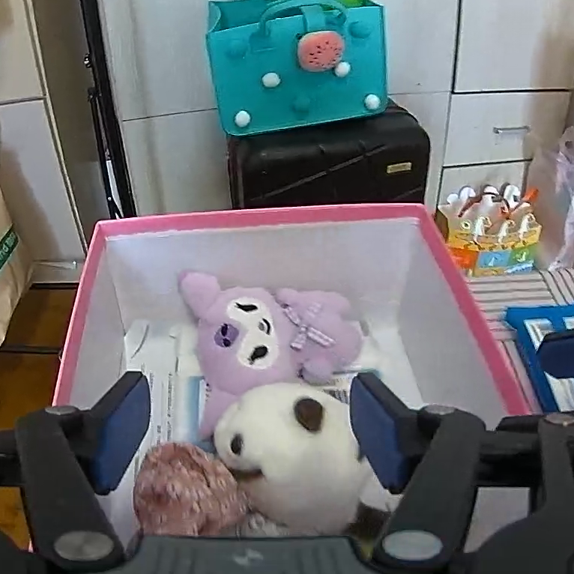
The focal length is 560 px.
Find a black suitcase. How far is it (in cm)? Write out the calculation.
Location: (376, 158)
Edges: (228, 158), (429, 152)
Apparent span = sqrt((429 - 228)^2 + (158 - 152)^2) = 201 px
True span ≈ 35.9 cm
Depth = focal length * true span / apparent span = 560 * 35.9 / 201 = 100.0 cm
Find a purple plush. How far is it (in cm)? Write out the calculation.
Location: (251, 337)
Edges: (197, 354), (359, 332)
Apparent span = sqrt((359 - 197)^2 + (354 - 332)^2) = 163 px
True span ≈ 10.1 cm
Depth = focal length * true span / apparent span = 560 * 10.1 / 163 = 34.7 cm
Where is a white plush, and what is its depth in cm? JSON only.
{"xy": [285, 439], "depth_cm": 24.9}
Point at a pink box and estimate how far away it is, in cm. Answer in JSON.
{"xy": [384, 256], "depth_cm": 35.3}
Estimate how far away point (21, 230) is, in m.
1.312
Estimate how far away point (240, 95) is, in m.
0.885
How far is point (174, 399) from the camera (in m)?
0.351
